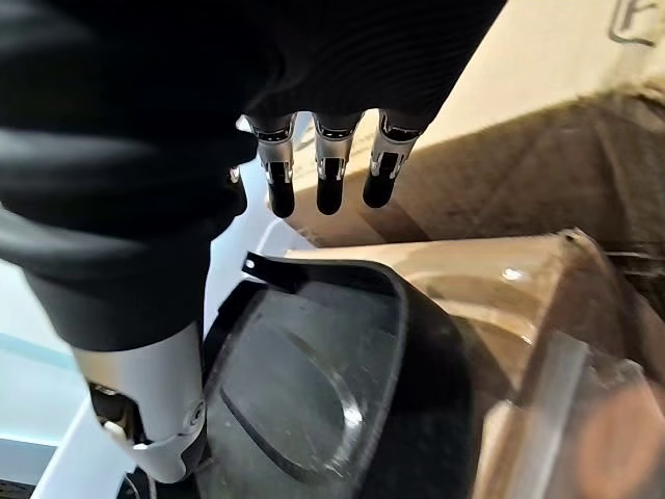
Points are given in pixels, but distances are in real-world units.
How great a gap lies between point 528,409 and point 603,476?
0.138 ft

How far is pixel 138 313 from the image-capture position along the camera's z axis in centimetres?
6.1

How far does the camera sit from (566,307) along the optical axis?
0.146m

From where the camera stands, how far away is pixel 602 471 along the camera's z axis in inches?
5.23

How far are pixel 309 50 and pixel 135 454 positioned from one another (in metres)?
0.101

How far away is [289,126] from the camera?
0.404 feet

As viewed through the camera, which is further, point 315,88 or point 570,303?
point 570,303

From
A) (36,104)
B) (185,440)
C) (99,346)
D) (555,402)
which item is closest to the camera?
(36,104)

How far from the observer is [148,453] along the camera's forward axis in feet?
0.280

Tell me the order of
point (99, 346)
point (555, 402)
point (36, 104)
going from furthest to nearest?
point (555, 402)
point (99, 346)
point (36, 104)

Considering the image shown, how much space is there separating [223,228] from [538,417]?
0.145 metres

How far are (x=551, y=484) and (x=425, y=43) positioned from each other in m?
0.158

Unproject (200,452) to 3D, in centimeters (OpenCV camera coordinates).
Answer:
(-3.5, 5.5, 9.7)

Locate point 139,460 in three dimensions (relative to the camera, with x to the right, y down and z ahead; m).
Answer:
(-0.046, 0.051, 0.086)

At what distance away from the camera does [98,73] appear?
0.039 m

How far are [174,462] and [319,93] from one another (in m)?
0.103

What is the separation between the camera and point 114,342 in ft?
0.208

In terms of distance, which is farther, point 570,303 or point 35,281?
point 570,303

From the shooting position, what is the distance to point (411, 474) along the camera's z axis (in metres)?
0.110

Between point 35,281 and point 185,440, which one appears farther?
point 185,440

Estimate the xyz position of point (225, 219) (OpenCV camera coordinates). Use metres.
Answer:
(-0.018, -0.009, 0.065)

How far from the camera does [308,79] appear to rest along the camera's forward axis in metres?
0.066
